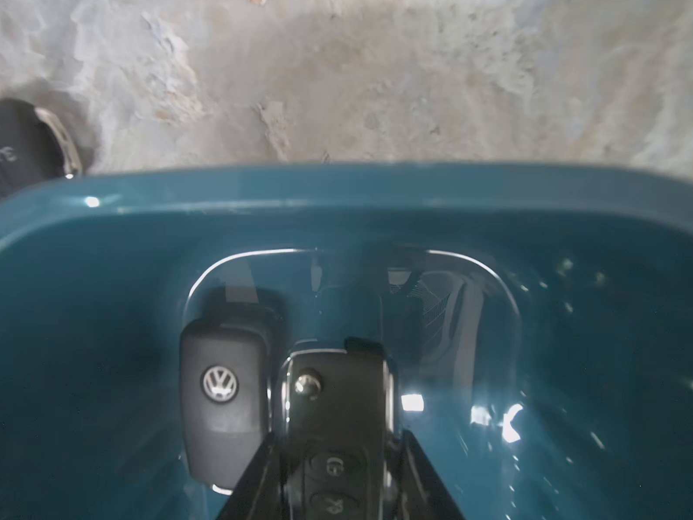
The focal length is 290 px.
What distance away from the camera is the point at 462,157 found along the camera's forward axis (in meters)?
0.10

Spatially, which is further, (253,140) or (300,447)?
(253,140)

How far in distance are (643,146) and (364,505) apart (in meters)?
0.14

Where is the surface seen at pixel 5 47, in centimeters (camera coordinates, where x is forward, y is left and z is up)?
(10.8, 12.6, 7.3)

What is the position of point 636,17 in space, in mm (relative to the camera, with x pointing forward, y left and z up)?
(97, -89, 69)

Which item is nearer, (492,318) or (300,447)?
(300,447)

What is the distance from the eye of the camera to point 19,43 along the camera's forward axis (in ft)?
0.35

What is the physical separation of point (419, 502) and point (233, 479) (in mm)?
81

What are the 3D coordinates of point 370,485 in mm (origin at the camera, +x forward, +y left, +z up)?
(75, -6, -56)

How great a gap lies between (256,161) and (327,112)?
0.03 meters

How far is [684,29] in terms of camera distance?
0.10m

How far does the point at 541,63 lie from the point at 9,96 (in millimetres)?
191

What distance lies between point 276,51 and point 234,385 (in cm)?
10.8

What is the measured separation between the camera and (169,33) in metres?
0.10

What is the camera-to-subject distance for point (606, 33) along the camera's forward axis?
0.10 meters

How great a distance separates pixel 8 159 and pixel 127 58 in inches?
1.97

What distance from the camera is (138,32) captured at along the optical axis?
104 mm

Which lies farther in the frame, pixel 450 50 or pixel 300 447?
pixel 450 50

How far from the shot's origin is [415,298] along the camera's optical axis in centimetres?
10.9

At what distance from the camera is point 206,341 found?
0.10 metres

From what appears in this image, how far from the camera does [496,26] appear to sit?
3.91 inches
